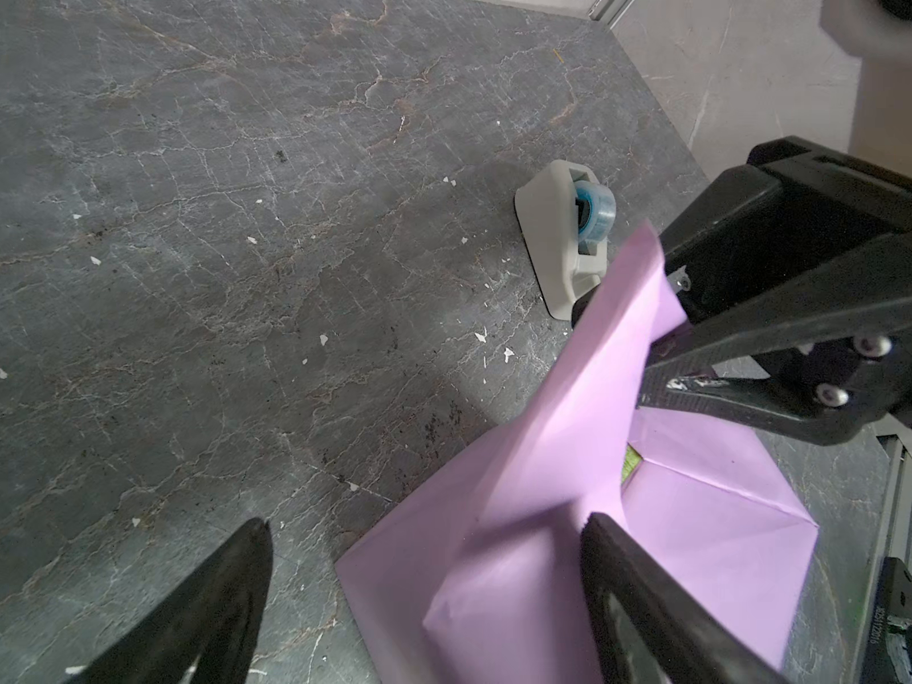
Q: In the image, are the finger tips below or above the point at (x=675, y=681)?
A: above
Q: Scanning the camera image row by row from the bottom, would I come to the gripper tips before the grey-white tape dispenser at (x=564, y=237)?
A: yes
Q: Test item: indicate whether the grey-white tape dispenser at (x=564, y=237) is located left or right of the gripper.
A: right
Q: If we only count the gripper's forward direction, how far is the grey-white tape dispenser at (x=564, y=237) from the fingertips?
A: 233 millimetres
